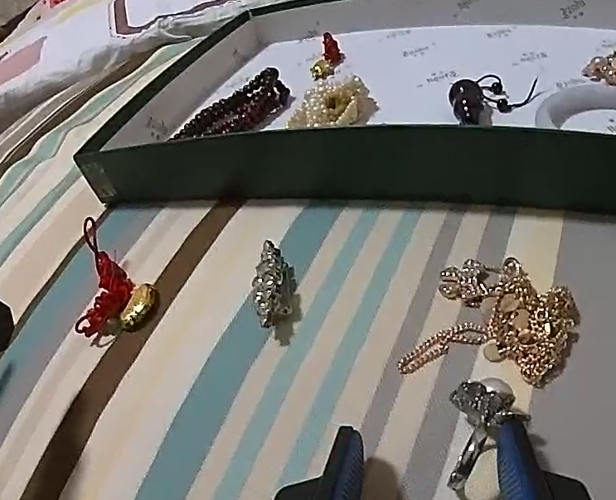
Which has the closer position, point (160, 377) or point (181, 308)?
point (160, 377)

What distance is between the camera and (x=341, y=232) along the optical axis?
193 millimetres

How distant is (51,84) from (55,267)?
0.467m

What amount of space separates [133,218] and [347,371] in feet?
0.519

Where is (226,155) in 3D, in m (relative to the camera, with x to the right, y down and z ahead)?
(-0.035, -0.040, 0.213)

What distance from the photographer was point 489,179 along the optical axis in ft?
0.561

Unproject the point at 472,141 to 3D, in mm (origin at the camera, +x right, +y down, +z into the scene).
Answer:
(54, -38, 162)

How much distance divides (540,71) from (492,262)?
152 millimetres

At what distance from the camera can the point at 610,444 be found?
0.103 metres

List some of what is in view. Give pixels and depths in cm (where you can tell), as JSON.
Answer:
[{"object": "pearl", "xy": [482, 429], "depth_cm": 11.6}, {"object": "tangled gold chain necklace", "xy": [522, 321]}]

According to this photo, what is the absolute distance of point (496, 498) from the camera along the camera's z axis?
10.4cm

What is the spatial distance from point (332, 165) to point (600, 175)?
9.9cm

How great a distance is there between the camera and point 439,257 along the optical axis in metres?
0.168

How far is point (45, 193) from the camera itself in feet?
1.074

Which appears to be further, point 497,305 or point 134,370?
point 134,370

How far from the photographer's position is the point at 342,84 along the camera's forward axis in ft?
0.813

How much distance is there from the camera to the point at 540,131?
14.9cm

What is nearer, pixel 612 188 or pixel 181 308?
pixel 612 188
